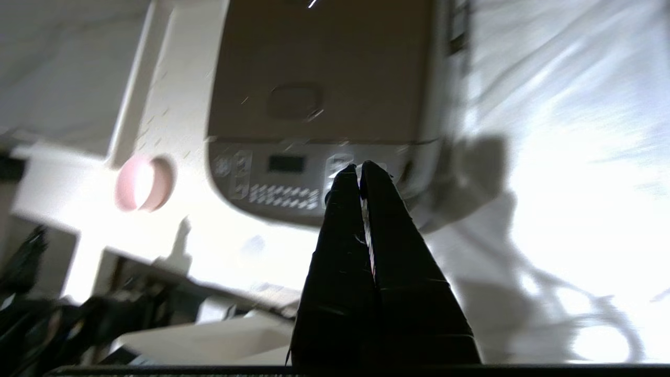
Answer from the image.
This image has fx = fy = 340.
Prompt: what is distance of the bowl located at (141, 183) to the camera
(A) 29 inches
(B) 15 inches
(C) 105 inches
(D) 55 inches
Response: A

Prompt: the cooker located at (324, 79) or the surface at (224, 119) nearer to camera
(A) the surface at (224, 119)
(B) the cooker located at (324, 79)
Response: B

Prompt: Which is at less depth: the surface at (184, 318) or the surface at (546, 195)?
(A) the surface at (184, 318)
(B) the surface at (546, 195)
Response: B

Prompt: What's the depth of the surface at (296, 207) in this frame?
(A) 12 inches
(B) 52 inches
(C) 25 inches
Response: A

